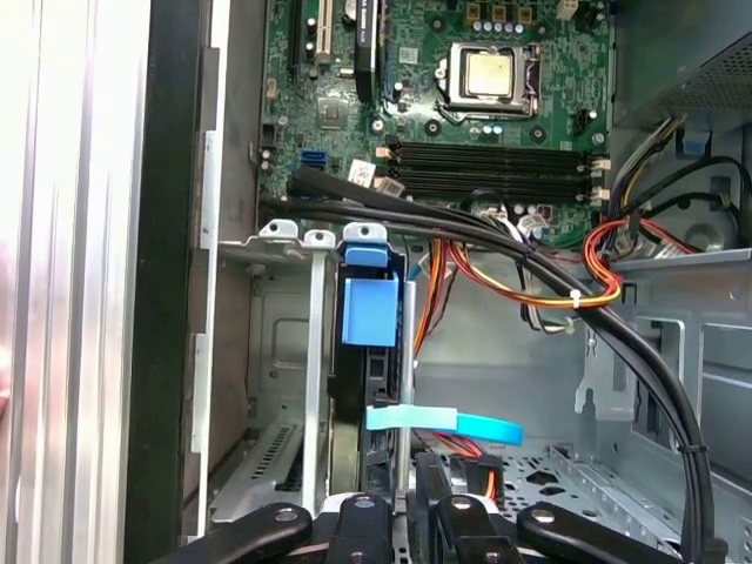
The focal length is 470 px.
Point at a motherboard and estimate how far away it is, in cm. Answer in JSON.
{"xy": [458, 100], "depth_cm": 32.4}
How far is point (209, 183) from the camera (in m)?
0.174
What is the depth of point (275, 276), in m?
0.336
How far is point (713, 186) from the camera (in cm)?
34.0
